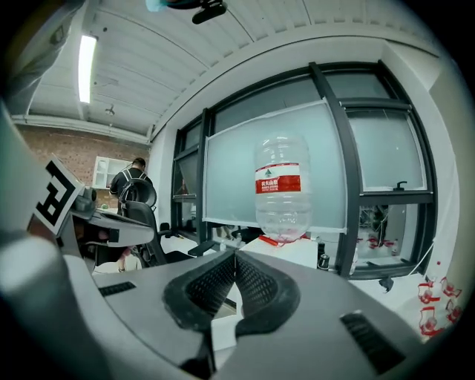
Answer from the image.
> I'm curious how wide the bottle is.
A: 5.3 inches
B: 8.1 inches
B
